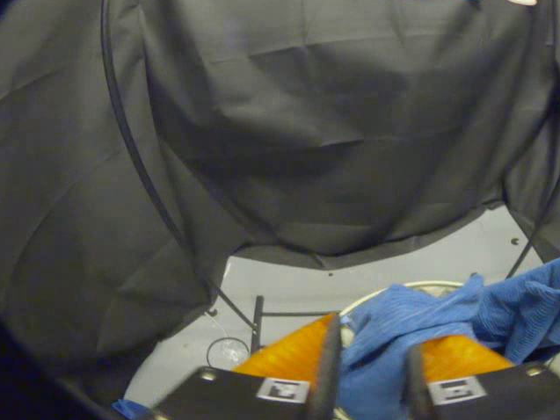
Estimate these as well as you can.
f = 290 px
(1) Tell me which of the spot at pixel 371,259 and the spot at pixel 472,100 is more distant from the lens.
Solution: the spot at pixel 371,259
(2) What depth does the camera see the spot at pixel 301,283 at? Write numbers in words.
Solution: one hundred twenty-six centimetres
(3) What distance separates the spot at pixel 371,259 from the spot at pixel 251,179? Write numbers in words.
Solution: sixty-six centimetres
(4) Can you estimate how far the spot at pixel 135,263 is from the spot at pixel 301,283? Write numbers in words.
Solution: seventy-three centimetres
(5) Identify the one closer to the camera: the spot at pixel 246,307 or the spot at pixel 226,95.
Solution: the spot at pixel 226,95
